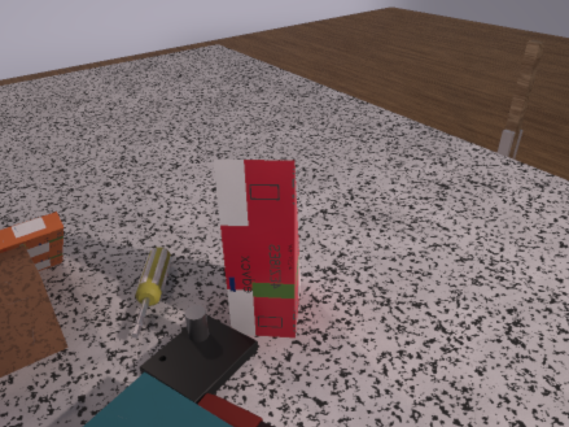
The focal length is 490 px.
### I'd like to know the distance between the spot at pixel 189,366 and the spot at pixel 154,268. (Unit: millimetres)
approx. 106 millimeters

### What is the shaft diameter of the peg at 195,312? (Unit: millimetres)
approx. 15 millimeters

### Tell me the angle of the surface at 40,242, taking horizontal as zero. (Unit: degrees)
approx. 46 degrees

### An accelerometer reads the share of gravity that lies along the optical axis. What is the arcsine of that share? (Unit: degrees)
approx. 31 degrees

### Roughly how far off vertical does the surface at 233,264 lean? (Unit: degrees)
approx. 0 degrees

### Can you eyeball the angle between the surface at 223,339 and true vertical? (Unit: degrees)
approx. 90 degrees

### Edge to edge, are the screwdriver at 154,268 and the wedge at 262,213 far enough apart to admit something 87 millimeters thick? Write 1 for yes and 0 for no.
0

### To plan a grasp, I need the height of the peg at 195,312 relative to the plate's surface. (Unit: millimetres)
approx. 22 millimeters

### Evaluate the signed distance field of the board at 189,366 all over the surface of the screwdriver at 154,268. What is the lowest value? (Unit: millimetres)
approx. 21 millimeters

